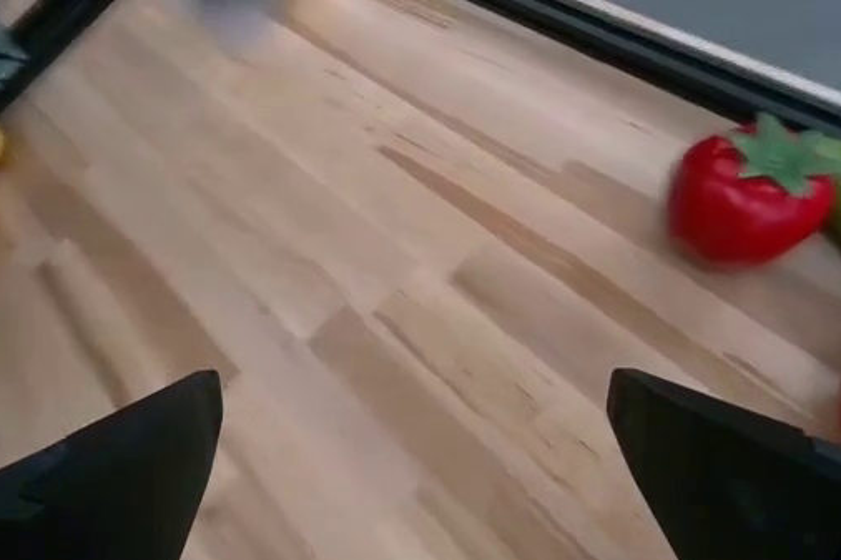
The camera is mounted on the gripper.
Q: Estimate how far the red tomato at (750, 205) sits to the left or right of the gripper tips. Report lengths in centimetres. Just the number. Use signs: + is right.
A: 16.0
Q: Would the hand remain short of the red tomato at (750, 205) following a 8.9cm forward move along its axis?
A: Yes.
